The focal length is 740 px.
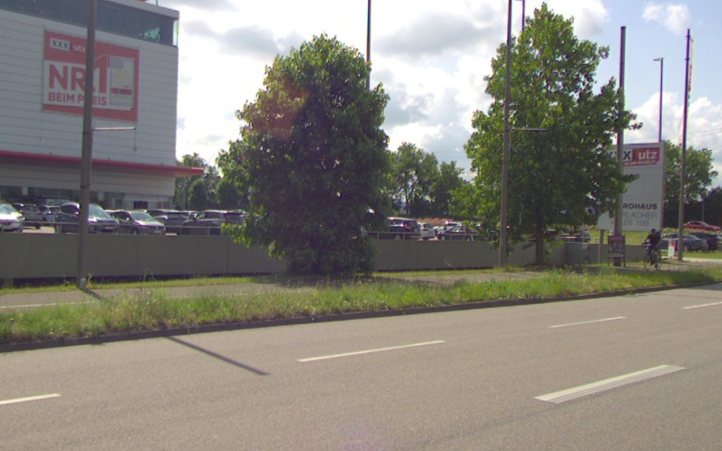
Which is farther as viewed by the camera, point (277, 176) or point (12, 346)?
point (277, 176)

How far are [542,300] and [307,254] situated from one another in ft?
19.7

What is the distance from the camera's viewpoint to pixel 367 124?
67.9 ft

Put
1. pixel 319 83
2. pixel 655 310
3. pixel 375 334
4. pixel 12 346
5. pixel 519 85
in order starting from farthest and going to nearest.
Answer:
pixel 519 85, pixel 319 83, pixel 655 310, pixel 375 334, pixel 12 346

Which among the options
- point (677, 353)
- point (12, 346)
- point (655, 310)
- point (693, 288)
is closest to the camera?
point (12, 346)

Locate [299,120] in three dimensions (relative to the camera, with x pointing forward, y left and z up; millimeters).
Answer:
(20541, 1723, 2823)

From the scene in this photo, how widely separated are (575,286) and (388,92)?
7.18 m

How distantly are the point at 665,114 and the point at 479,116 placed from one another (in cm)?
3156

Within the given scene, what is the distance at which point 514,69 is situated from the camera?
29701mm

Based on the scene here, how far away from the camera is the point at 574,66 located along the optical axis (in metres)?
31.1

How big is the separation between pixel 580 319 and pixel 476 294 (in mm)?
3026

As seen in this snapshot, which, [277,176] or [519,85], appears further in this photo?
[519,85]

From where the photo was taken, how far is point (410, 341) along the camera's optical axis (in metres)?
10.5

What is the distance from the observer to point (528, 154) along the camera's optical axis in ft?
98.9

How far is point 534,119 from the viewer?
28336mm

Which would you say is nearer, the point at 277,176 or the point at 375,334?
the point at 375,334

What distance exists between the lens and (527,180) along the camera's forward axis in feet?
97.0

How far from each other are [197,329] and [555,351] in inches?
198

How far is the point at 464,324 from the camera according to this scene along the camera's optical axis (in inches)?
498

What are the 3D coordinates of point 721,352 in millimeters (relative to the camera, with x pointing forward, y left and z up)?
(10288, -4568, -1574)

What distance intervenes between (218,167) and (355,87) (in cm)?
439

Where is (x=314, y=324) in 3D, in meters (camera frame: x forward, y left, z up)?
(12.17, 0.78, -1.56)

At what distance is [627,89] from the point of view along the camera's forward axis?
32688mm
